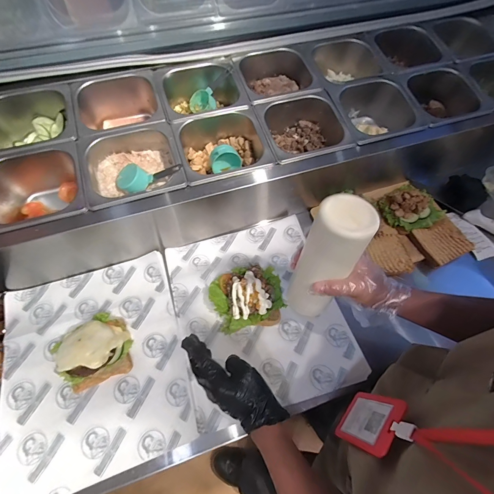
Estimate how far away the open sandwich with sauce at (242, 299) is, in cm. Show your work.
Opposite edges: (208, 298), (281, 283)
Real span: about 14.0 cm
Span in the image = sqrt((281 - 208)^2 + (298 - 283)^2) = 75 px
Focal length: about 290 px
Depth = focal length * real span / span in the image = 290 * 14.0 / 75 = 54.1 cm
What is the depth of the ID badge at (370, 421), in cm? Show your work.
Opposite edges: (393, 398), (366, 452)
Real span: about 7.8 cm
Span in the image = sqrt((393 - 366)^2 + (452 - 398)^2) = 60 px
Depth = focal length * real span / span in the image = 290 * 7.8 / 60 = 37.7 cm
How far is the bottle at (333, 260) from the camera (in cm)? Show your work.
Opposite edges: (361, 197), (291, 308)
Real span: about 17.5 cm
Span in the image = sqrt((361 - 291)^2 + (308 - 197)^2) = 131 px
Depth = focal length * real span / span in the image = 290 * 17.5 / 131 = 38.7 cm
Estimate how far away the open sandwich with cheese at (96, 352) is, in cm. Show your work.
Opposite edges: (54, 369), (131, 337)
Real span: about 14.3 cm
Span in the image = sqrt((131 - 54)^2 + (369 - 337)^2) = 83 px
Depth = focal length * real span / span in the image = 290 * 14.3 / 83 = 50.0 cm
